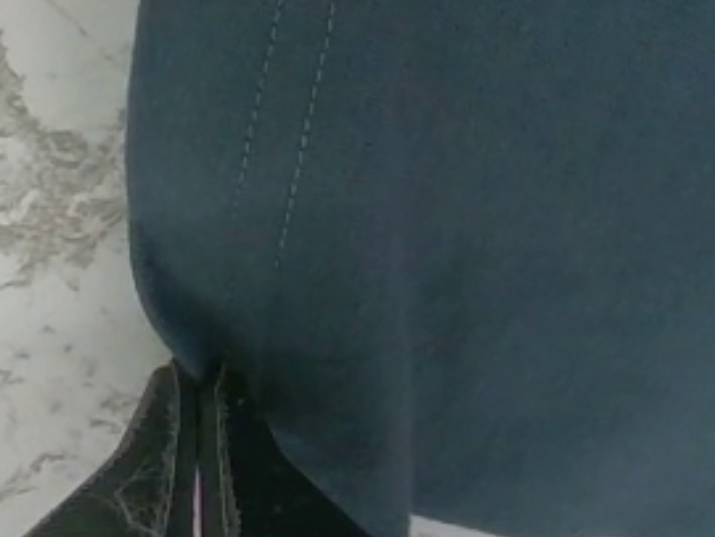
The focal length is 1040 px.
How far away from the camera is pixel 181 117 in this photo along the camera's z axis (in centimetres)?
12.9

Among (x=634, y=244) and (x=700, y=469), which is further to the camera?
(x=700, y=469)

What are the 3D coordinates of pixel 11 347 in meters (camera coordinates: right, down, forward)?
(-0.048, 0.011, 0.140)

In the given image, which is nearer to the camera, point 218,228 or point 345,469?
point 218,228

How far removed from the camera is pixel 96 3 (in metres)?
0.121

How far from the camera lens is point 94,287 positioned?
0.139m

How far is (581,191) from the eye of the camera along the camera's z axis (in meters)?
0.150

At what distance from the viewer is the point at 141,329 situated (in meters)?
0.144

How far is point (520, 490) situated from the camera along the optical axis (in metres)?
0.173

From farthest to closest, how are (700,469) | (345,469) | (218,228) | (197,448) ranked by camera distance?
(700,469)
(345,469)
(218,228)
(197,448)

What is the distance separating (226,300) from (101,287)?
0.017m

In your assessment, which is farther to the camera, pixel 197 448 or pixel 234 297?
pixel 234 297

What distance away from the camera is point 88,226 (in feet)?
0.440

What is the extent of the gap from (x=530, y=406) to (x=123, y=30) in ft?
0.279

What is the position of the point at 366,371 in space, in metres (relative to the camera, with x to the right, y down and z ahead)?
(0.001, 0.015, 0.153)

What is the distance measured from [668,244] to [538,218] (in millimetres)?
22

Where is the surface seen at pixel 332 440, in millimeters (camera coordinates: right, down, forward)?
(-4, 26, 158)

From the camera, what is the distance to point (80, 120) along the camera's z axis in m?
0.127

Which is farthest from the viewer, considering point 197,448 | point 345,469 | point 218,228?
point 345,469

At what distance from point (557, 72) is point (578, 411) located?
0.183ft

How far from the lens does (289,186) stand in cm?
13.7

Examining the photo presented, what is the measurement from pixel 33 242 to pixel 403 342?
0.182 ft
